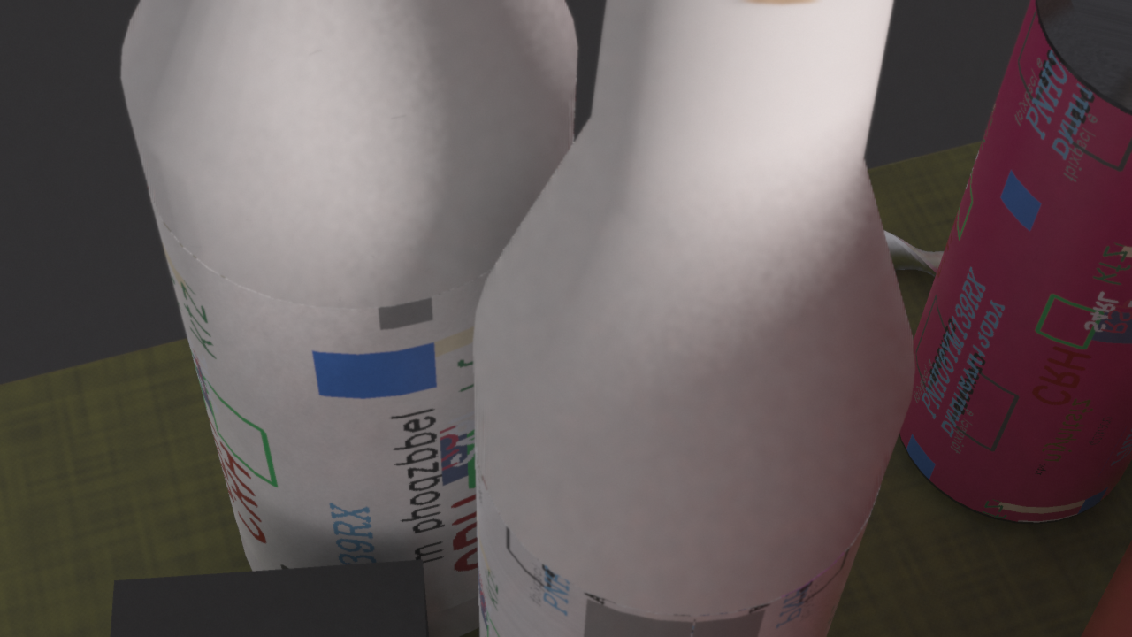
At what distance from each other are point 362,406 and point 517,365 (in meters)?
0.066

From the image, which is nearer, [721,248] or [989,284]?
[721,248]

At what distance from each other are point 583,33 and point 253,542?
1309 millimetres

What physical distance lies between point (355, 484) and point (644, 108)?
136 mm

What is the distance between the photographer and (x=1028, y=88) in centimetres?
28.5

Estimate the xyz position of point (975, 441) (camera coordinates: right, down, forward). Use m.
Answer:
(0.085, 0.025, 0.349)

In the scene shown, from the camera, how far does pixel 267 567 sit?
0.340 meters

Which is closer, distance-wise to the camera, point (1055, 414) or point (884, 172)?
point (1055, 414)

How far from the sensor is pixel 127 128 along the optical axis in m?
1.516

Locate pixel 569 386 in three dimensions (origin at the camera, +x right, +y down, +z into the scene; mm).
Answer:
(0, 8, 206)

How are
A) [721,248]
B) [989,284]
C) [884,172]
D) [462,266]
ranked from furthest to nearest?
[884,172] > [989,284] > [462,266] > [721,248]

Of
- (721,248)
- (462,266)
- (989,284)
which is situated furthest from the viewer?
(989,284)

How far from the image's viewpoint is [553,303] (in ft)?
0.669

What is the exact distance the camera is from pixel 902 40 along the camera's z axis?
5.289ft

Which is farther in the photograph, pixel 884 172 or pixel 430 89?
pixel 884 172

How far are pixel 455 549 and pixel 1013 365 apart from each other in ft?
0.372

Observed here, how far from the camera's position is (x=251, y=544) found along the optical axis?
34.0cm

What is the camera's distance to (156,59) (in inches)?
9.39

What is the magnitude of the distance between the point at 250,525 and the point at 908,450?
14.6cm

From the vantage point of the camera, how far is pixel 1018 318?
316mm

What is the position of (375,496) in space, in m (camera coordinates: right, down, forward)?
(-0.034, 0.031, 0.296)

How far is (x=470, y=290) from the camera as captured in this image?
0.841ft

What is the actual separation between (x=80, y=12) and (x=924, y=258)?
1.347m
